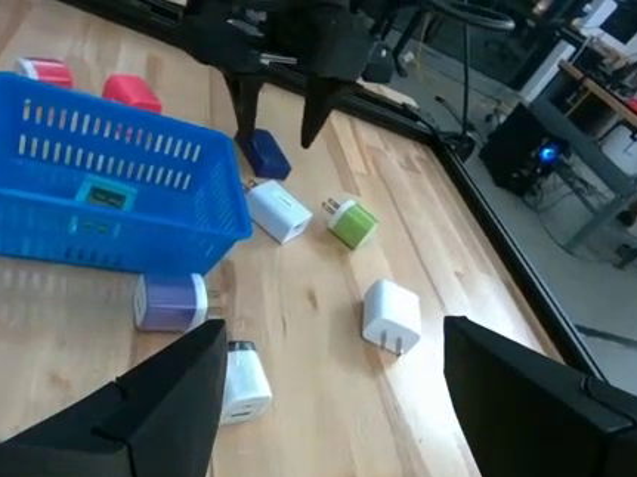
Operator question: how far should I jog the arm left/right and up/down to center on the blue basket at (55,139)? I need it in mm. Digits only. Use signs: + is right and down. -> [-176, -19]
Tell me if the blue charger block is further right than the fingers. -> No
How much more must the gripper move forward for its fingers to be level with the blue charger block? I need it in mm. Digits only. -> 366
